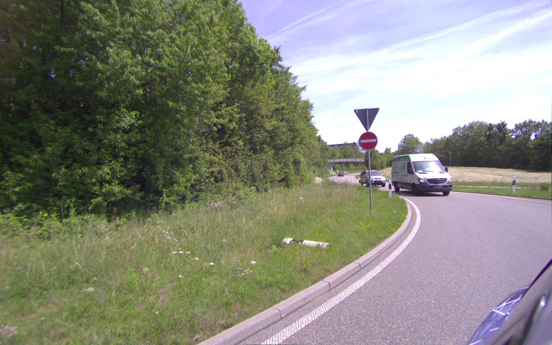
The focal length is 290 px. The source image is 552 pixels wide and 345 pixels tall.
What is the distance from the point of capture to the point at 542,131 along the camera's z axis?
58.7 meters

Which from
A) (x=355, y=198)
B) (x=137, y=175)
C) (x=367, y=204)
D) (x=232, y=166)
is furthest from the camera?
(x=232, y=166)

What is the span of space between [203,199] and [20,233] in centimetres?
668

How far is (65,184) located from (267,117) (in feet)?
50.1

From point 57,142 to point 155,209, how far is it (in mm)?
3404

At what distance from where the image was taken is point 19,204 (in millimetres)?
7257

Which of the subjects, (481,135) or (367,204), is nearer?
(367,204)

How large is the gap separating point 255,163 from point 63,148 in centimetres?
1080

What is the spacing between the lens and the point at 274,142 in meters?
21.8

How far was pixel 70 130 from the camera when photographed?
8.28 metres

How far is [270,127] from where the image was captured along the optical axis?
18934mm

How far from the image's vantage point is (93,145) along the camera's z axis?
817 cm

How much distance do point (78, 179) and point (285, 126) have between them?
18318mm

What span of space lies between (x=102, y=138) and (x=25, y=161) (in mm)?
1871

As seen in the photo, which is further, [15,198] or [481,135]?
[481,135]

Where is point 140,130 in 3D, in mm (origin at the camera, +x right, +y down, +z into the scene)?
(-4652, -1311, 10060)

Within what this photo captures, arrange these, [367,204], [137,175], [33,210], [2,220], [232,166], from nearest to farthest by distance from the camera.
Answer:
[2,220], [33,210], [137,175], [367,204], [232,166]

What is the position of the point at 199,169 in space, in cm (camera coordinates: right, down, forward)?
(-328, 0, 1288)

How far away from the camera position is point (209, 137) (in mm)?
18361

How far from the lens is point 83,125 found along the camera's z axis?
31.2ft

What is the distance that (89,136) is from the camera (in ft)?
29.1

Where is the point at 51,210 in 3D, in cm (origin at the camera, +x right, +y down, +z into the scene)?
(-605, 109, 782)
